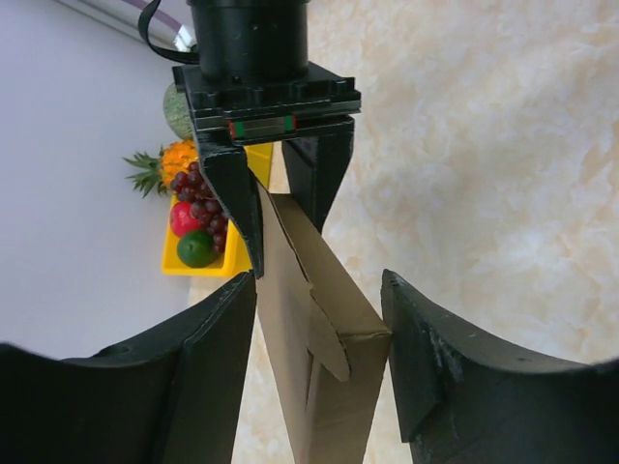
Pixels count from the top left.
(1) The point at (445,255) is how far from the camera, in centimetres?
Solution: 34.4
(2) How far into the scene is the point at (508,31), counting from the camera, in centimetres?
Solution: 33.7
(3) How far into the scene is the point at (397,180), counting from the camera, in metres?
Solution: 0.400
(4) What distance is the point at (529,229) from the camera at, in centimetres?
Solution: 29.5
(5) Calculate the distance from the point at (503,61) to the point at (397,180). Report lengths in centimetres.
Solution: 14.3
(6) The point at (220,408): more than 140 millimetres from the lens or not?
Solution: no
